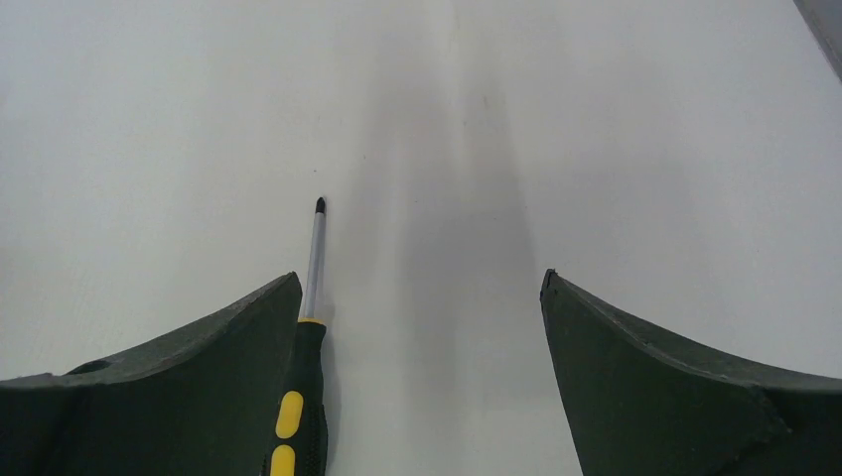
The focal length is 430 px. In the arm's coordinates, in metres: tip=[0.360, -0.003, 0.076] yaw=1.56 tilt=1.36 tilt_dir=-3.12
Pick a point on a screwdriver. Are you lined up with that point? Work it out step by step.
Screwdriver: at (303, 367)
Going straight down, the gripper lands at: (435, 333)
Offset right in the picture ~ -0.059 m
Offset up in the picture ~ -0.019 m
Picture right, in the arm's axes = (cos(yaw), sin(yaw)) = (cos(1.56), sin(1.56)) = (0.011, 1.000)
Picture up, in the arm's axes = (-sin(yaw), cos(yaw)) = (-1.000, 0.011)
Move = offset right * picture right + offset up * picture up = -0.059 * (0.011, 1.000) + (-0.019) * (-1.000, 0.011) = (0.018, -0.059) m
Goal = tip + move = (0.360, -0.003) + (0.018, -0.059) = (0.378, -0.062) m
Distance to move = sqrt(0.018**2 + (-0.059)**2) = 0.062 m
Lined up (within 0.02 m)? 0.062 >= 0.02, so no
